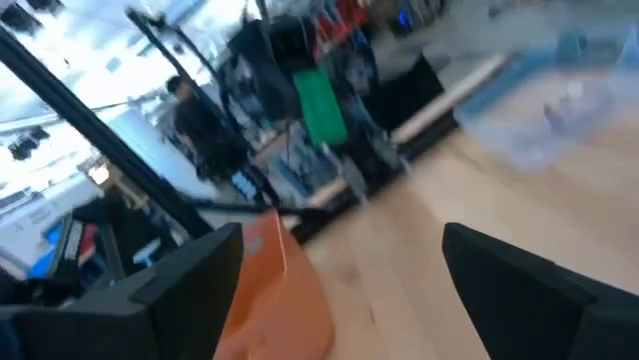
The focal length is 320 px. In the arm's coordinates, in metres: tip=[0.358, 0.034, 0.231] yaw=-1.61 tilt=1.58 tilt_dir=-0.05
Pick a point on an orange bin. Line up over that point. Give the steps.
Orange bin: pixel (278, 326)
Spot straight below the gripper: below the picture
Error right in the picture ≈ -0.184 m
Error up in the picture ≈ 0.185 m
Picture right, in the arm's axes = (cos(yaw), sin(yaw)) = (cos(-1.61), sin(-1.61)) = (-0.039, -0.999)
Picture up, in the arm's axes = (-sin(yaw), cos(yaw)) = (0.999, -0.039)
Move = error right × picture right + error up × picture up = -0.184 × (-0.039, -0.999) + 0.185 × (0.999, -0.039) = (0.192, 0.177) m
Goal = tip + move = (0.358, 0.034) + (0.192, 0.177) = (0.550, 0.211) m
Distance to move = √(0.192² + 0.177²) = 0.261 m
Lined up before moving (within 0.02 m)? 0.261 ≥ 0.02, so no
